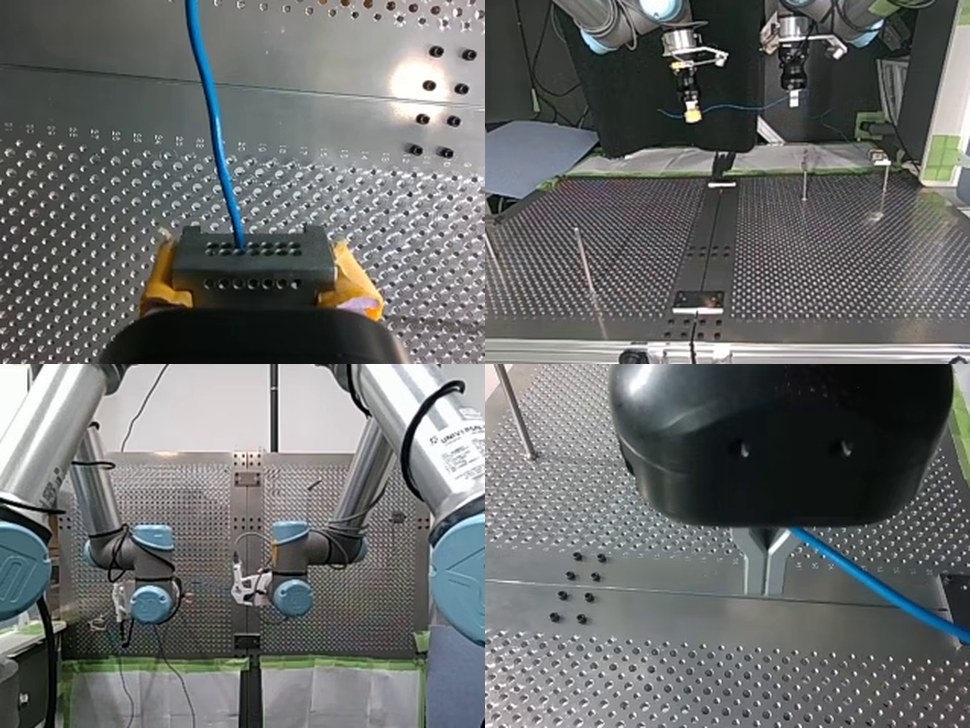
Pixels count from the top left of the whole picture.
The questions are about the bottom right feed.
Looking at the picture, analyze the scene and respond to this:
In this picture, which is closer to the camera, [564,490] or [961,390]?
[564,490]

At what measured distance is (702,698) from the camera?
0.456 metres

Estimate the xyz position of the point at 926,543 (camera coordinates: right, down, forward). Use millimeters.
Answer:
(260, -3, 602)

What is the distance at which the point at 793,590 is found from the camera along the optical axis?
0.547 m

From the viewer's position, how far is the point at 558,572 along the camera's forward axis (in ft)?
1.838

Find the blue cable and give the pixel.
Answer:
(903, 607)

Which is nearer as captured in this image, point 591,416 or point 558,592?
point 558,592

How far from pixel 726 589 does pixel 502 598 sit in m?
0.259

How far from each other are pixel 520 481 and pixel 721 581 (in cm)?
34.3

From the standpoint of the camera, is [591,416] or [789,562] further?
[591,416]

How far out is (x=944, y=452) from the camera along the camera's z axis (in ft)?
2.409

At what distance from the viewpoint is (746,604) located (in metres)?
0.534

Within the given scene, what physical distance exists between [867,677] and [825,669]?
43mm

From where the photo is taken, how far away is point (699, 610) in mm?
526

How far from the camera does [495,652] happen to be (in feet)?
1.596

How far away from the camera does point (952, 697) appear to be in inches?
18.13

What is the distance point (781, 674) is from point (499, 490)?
47.0cm

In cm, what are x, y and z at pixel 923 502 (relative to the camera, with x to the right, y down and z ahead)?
(27.8, -6.1, 65.5)
